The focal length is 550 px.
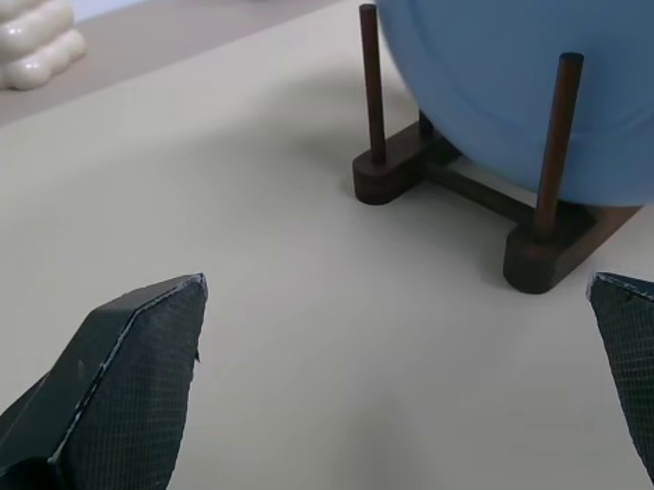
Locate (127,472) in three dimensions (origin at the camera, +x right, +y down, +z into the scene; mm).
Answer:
(-25, 29, 69)

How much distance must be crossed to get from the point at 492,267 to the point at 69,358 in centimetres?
19.1

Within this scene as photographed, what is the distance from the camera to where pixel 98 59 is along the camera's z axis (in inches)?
19.86

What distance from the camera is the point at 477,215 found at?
0.260m

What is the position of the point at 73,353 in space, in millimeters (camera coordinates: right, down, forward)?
(-31, 14, 69)

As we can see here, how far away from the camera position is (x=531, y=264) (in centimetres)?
20.7

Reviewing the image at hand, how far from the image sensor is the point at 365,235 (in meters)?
0.258

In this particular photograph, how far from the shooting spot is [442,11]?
20.5 cm

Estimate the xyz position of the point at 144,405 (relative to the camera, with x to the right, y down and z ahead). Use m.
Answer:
(-0.024, 0.022, 0.075)

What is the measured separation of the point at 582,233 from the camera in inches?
8.35

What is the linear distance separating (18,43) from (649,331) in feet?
1.645

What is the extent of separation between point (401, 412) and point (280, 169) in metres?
0.173

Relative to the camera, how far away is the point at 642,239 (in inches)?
9.08

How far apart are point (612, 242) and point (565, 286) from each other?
37 mm

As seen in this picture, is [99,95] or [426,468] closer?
[426,468]

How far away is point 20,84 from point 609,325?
0.498m

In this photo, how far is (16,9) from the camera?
1.443 feet

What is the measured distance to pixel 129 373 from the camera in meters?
0.071

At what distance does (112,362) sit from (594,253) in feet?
0.700

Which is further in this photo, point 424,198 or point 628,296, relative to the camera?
point 424,198

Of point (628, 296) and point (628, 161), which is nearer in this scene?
point (628, 296)

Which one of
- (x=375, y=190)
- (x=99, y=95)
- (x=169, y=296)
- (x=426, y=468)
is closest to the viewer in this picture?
(x=169, y=296)

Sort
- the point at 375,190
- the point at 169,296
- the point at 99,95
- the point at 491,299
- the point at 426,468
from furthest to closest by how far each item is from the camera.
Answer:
1. the point at 99,95
2. the point at 375,190
3. the point at 491,299
4. the point at 426,468
5. the point at 169,296
